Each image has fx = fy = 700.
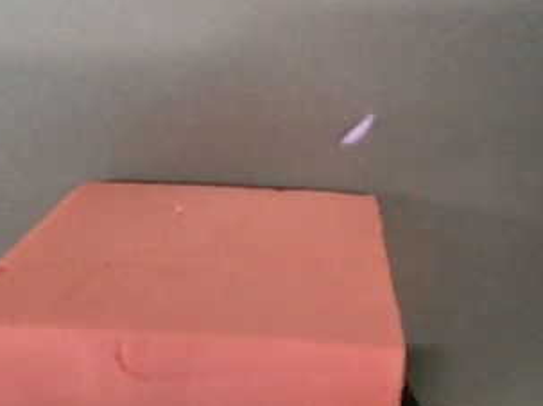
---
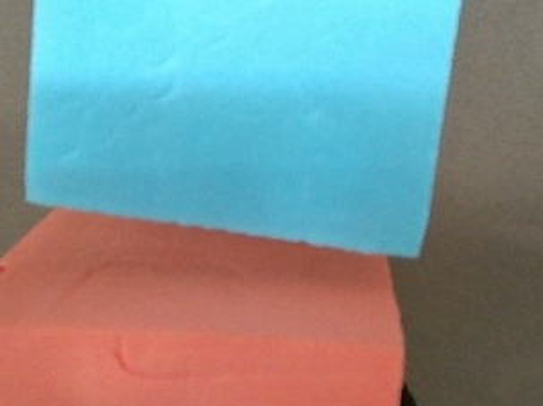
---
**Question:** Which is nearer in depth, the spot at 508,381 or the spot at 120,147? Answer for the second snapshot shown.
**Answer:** spot at 120,147

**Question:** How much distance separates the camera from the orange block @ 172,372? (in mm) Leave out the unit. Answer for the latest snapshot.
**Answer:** 93

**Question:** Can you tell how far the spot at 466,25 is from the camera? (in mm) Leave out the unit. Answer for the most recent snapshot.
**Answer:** 145

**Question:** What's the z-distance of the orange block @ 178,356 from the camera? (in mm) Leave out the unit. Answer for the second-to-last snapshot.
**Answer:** 94

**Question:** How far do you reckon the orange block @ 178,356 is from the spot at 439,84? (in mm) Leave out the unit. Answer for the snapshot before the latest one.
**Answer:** 76

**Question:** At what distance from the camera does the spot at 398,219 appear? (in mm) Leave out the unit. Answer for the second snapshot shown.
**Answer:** 98

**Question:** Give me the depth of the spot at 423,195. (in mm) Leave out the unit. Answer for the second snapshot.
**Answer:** 97

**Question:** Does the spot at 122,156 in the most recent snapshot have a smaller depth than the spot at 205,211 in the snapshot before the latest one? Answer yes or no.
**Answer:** yes

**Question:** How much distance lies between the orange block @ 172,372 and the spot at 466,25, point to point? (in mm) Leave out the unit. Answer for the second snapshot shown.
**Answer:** 96

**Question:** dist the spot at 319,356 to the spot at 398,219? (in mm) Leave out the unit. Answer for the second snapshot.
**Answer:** 22

